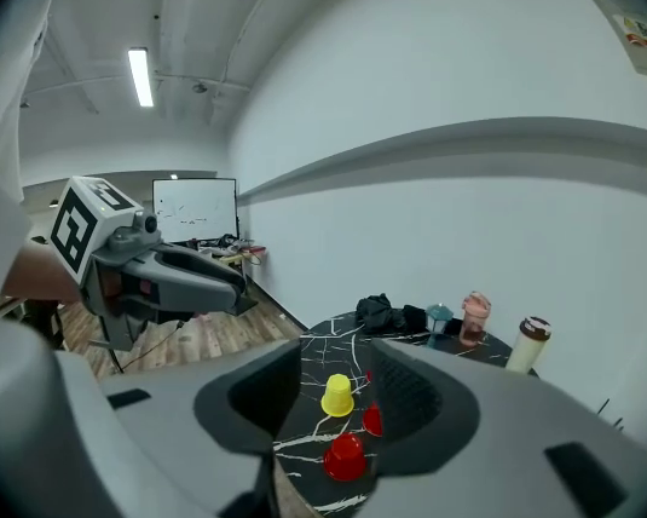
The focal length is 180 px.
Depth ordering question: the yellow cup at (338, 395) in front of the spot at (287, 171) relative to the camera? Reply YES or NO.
YES
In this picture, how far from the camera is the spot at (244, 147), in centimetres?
225.8 centimetres
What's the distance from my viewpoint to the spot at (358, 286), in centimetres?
113.1 centimetres
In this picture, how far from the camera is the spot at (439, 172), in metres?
0.649 metres
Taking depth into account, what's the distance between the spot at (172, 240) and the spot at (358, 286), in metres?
2.618 metres
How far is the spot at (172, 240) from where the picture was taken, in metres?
2.176 metres
